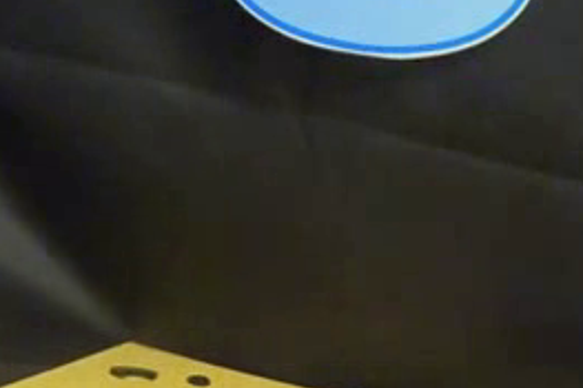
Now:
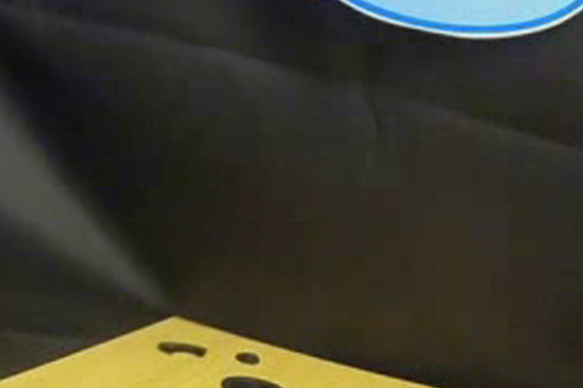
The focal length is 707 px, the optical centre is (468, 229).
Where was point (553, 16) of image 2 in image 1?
[479, 33]
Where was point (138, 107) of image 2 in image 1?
[82, 137]
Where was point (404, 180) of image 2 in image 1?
[340, 201]
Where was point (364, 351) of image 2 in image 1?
[311, 371]
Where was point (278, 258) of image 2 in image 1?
[223, 281]
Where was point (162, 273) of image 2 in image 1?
[113, 300]
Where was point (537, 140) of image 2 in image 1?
[469, 157]
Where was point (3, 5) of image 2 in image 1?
out of view
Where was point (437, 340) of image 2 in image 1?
[382, 358]
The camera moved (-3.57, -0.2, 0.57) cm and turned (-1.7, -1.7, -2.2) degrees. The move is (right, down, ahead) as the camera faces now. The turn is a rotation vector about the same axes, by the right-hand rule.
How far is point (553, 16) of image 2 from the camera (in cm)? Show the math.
In image 1: (479, 33)
Lens distortion: too large to triangulate
Depth by eye ≈ 55.5 cm
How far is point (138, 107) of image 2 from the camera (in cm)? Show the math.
In image 1: (82, 137)
Lens distortion: too large to triangulate
Depth by eye ≈ 56.8 cm
